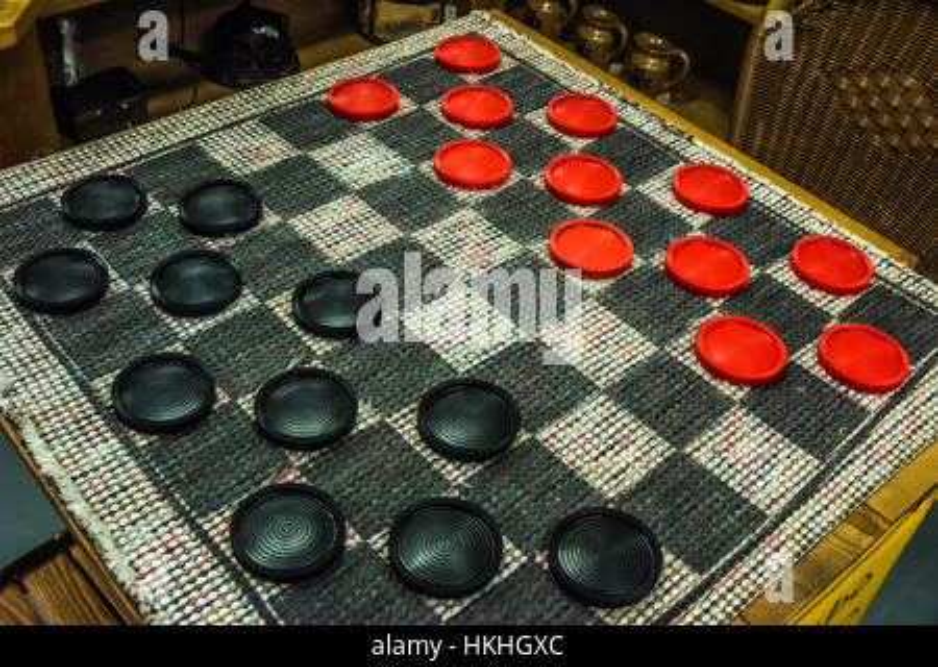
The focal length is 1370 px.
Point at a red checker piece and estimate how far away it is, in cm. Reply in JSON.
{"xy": [741, 351], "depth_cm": 108.6}
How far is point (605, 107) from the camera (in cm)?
132.9
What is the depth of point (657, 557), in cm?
94.5
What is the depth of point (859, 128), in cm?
145.2
